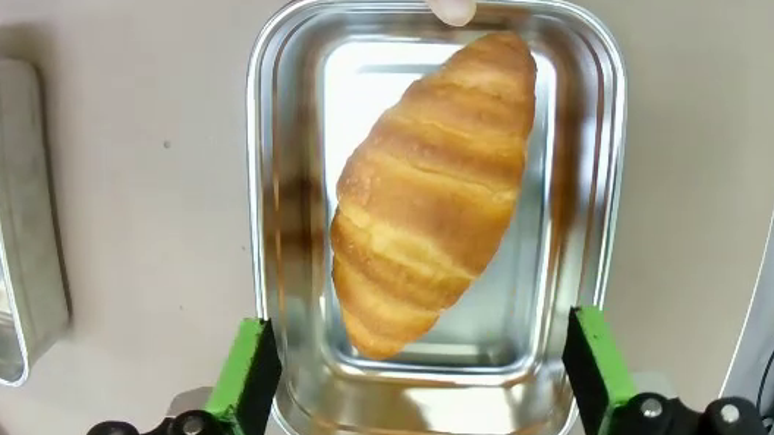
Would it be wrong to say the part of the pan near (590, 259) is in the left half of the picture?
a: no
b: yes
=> b
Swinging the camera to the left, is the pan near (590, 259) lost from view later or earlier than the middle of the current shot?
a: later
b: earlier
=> b
